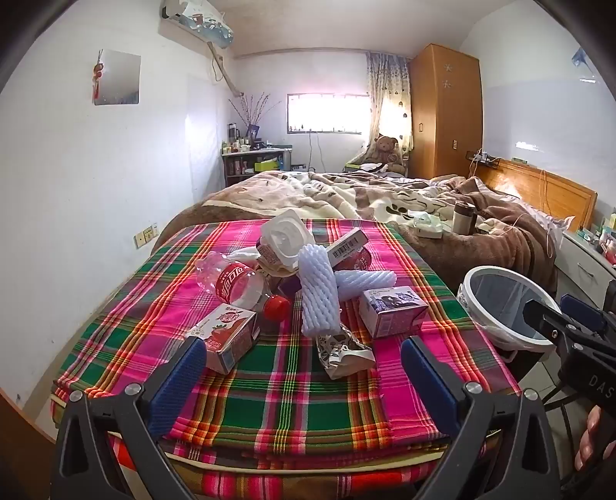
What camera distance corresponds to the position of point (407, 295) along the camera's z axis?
0.27 metres

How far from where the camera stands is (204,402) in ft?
0.59

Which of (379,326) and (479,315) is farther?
(479,315)

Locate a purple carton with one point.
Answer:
(393, 310)

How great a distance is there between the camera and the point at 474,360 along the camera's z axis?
8.23 inches

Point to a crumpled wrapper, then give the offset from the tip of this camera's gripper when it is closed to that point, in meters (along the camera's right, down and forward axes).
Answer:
(343, 352), offset (0.035, 0.041, 0.078)

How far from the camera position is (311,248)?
27.7 cm

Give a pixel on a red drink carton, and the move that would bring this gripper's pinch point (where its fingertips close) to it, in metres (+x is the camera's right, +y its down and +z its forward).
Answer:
[227,335], offset (-0.077, 0.029, 0.089)

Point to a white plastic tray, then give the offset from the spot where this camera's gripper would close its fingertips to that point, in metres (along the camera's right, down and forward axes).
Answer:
(285, 237), offset (-0.025, -0.077, 0.165)

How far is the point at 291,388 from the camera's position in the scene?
0.20m

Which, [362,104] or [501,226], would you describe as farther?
[362,104]

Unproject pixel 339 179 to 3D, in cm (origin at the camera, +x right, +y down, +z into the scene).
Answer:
(20.8, -56.2, 136.9)

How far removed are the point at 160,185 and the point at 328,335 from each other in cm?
168.5

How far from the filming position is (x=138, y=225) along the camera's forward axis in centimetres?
121.2

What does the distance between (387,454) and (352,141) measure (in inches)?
113.05

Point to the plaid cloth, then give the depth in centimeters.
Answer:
[293,389], 20.2 centimeters

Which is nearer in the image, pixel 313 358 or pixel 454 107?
pixel 313 358

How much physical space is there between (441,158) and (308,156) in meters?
1.50

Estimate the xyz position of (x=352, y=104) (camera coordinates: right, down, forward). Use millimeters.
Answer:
(538, -1918, 2206)

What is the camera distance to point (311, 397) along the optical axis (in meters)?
0.19

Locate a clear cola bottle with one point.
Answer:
[239,285]

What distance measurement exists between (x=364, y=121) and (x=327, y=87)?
0.61 metres

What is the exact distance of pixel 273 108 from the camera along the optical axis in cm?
228.8
